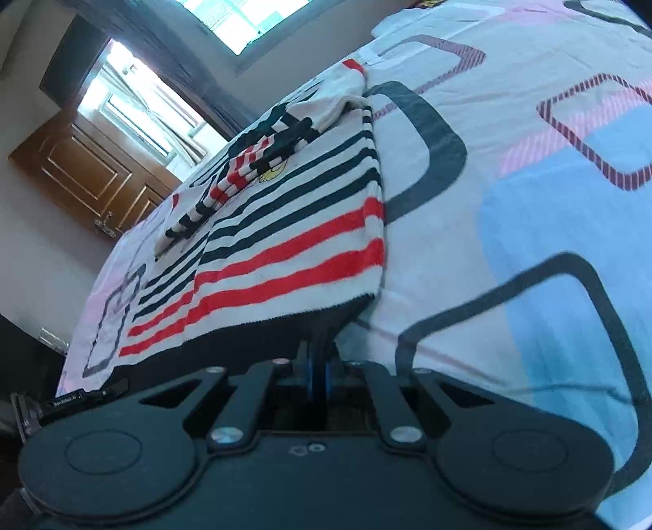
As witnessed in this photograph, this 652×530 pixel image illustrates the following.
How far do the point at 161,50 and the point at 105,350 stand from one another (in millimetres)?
1871

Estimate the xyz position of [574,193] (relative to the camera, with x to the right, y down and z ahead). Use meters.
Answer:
(0.133, -0.045, 0.113)

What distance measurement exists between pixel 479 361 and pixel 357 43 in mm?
2108

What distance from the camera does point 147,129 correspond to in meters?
3.000

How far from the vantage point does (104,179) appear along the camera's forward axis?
1.735m

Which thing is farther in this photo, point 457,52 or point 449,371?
point 457,52

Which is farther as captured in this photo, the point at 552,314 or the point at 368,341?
the point at 368,341

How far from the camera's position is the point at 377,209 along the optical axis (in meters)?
0.197

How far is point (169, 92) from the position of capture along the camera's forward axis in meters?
2.738

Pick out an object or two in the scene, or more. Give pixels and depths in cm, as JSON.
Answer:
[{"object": "patterned bedsheet", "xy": [530, 163], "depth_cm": 14.0}, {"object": "wooden door", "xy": [90, 171], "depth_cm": 162.7}]

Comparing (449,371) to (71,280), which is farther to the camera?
(71,280)

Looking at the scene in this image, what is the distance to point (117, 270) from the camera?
0.740 meters

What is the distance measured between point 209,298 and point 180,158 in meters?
3.812

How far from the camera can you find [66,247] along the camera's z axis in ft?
4.839

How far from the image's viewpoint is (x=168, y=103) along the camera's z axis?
9.277ft

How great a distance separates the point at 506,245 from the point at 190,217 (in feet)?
1.429

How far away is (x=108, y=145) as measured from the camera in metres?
1.799

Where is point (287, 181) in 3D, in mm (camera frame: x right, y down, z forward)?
(-37, -102, 308)
